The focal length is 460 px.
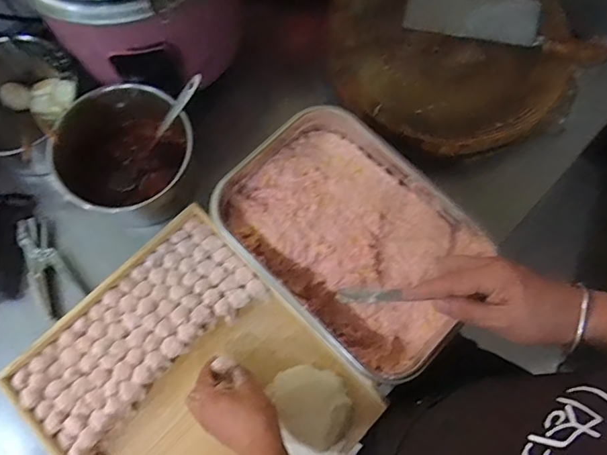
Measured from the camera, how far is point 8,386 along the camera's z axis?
0.593 m

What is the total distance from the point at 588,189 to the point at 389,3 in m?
1.065

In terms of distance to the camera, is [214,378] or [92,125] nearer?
[214,378]

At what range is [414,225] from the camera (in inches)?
24.72

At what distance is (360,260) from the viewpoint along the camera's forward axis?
24.18 inches

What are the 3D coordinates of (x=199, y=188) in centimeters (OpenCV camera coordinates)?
(-16.9, -6.4, 74.9)

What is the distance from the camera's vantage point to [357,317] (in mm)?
615

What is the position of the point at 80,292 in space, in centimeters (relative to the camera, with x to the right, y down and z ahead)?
(-32.5, 9.5, 67.2)

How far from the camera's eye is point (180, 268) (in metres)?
0.652

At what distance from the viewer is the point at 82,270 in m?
0.703

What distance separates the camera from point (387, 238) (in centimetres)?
62.8

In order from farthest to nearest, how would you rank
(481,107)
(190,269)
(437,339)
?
(481,107)
(190,269)
(437,339)

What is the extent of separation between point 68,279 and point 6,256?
0.294 ft

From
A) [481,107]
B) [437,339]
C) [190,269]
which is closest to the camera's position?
[437,339]

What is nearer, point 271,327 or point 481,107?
point 271,327

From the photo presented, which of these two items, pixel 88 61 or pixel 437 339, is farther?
pixel 88 61

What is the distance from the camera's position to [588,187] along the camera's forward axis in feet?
4.705

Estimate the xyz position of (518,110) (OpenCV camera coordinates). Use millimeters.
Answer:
(349, -190, 749)

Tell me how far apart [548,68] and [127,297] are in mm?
711

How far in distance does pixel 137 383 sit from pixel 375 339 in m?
0.319

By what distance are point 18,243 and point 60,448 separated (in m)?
0.289

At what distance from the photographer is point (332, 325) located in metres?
0.655

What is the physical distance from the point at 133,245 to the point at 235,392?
0.310m
